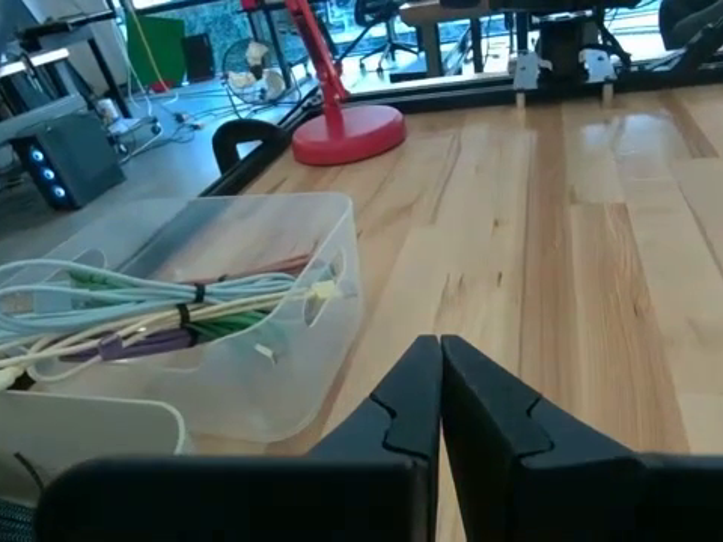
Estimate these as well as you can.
the spot at [97, 255] observed depth (cm)	36.6
camera range to the spot at [657, 428] (cm)	21.6
Euclidean the spot at [133, 328]–the spot at [5, 509] (cm)	10.3
shallower of the spot at [133, 328] and the spot at [502, 85]	spot at [133, 328]
Distance (the spot at [502, 85], the spot at [564, 71]) (cm)	9.0
